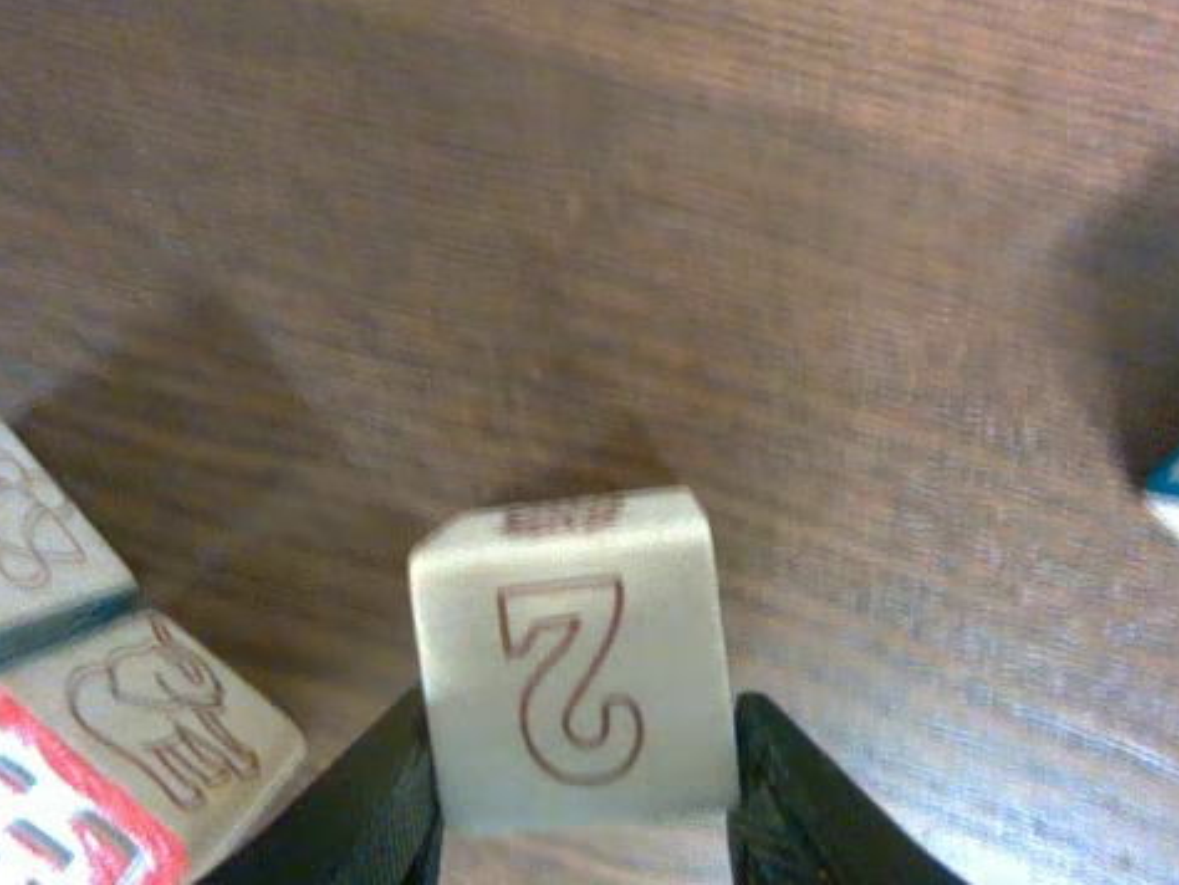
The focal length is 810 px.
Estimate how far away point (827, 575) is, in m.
0.108
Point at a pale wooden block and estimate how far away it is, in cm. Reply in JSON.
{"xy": [565, 587], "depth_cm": 8.0}
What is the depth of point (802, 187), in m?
0.107
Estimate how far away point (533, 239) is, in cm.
10.9
